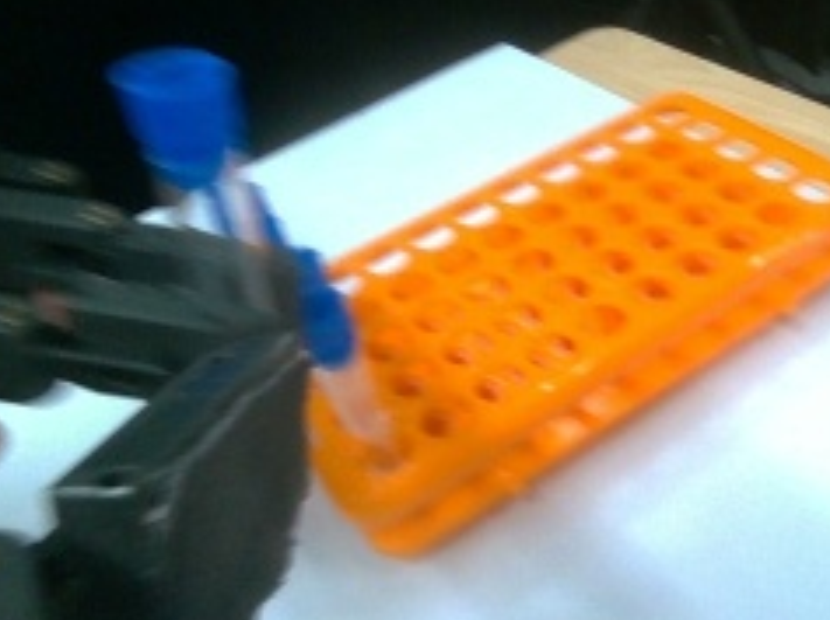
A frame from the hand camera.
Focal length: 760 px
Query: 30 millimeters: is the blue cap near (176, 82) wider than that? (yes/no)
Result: No
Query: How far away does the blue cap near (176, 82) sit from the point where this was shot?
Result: About 122 millimeters
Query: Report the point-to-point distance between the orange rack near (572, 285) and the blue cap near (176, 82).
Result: About 192 millimeters
